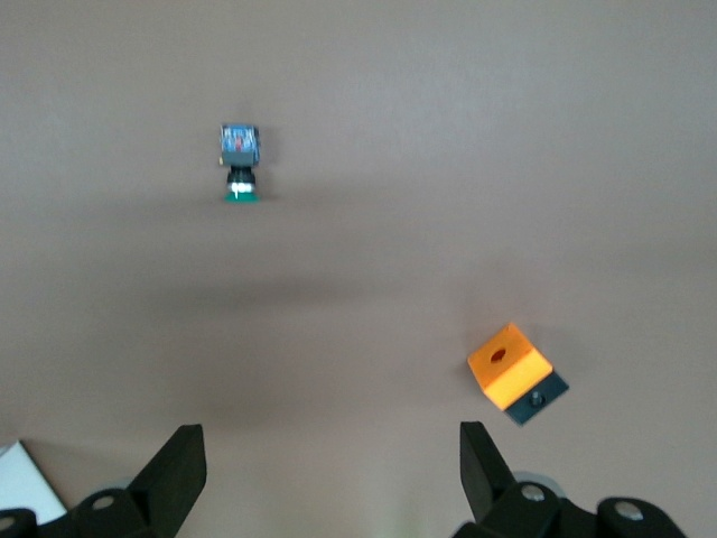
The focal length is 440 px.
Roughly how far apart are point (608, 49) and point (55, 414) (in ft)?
2.56

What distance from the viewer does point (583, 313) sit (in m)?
0.52

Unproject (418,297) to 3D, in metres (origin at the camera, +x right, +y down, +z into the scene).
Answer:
(0.068, 0.032, 0.516)

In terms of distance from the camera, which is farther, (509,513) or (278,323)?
(278,323)

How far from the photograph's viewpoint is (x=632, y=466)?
58.7cm

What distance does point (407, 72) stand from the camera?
0.45m

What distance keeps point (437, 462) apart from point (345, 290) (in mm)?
273

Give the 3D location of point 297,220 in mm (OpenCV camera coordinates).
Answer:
(-72, -57, 490)

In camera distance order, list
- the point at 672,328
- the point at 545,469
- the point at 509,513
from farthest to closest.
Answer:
the point at 545,469 → the point at 672,328 → the point at 509,513

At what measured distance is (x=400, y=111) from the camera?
45.8cm

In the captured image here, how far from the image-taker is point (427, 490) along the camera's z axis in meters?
0.59

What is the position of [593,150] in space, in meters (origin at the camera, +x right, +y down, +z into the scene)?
(0.254, -0.131, 0.470)

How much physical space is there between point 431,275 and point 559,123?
0.21 metres

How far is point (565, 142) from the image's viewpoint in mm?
468

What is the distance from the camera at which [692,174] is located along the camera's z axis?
47.8 centimetres

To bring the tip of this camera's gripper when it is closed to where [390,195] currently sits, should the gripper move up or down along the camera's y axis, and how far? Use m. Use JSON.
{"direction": "up", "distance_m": 0.143}

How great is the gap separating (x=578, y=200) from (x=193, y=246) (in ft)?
1.45

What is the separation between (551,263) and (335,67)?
0.33 metres

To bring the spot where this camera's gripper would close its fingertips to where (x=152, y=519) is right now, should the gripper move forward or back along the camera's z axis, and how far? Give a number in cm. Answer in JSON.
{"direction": "back", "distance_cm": 4.8}

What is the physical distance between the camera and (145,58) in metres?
0.44

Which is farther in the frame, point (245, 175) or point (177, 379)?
point (177, 379)

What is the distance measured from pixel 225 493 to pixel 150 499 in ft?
1.82

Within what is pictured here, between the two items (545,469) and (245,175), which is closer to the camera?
(245,175)

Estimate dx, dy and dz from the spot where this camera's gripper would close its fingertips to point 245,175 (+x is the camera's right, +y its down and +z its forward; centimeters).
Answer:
(-11.0, -16.0, 29.2)

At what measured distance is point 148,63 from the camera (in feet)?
1.45

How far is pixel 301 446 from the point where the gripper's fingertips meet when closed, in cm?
44.9

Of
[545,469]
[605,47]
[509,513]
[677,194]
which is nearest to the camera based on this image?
[509,513]
